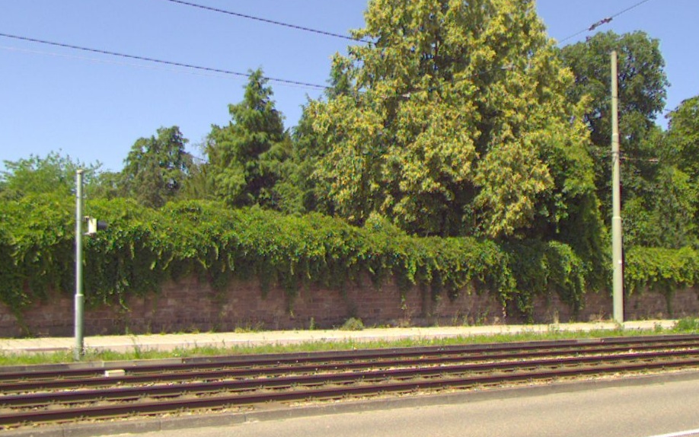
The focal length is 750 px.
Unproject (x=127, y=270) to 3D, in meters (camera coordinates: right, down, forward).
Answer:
(-5.94, 1.34, 19.77)

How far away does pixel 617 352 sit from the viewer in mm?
16616

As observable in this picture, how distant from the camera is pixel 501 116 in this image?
96.0ft

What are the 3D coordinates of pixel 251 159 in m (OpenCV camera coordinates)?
(-5.31, -3.07, 40.68)

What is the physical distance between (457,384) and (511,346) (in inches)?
282

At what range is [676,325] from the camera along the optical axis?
24952 mm

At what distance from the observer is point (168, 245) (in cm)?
2017

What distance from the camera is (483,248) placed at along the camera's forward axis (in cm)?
2707

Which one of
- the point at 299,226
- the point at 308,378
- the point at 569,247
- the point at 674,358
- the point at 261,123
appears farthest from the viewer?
the point at 261,123

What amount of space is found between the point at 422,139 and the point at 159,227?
36.5ft

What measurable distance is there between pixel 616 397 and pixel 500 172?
18.3 meters

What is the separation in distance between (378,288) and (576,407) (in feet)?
52.4

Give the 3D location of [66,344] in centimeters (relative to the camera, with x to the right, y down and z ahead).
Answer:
(-550, 234, 1420)

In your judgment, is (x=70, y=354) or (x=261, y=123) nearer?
(x=70, y=354)

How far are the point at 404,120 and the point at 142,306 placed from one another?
13.4 m

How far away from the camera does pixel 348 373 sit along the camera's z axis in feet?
41.2

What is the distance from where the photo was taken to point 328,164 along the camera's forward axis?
3058 centimetres

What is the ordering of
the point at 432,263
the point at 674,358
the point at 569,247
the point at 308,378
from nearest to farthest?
the point at 308,378 → the point at 674,358 → the point at 432,263 → the point at 569,247

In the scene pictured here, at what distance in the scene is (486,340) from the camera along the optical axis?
18783mm

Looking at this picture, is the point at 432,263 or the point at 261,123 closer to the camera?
the point at 432,263

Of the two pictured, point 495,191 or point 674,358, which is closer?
point 674,358

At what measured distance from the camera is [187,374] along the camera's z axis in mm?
12558

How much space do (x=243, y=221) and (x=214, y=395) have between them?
12.5 meters
